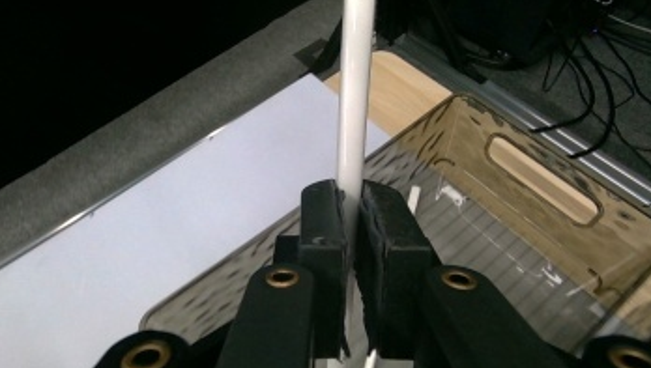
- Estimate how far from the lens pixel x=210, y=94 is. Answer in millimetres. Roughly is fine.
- Its depth is about 1224 mm.
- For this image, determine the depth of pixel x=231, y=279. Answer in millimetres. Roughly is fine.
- Its depth is about 254 mm.
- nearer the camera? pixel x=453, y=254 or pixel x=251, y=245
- Going with pixel x=251, y=245.
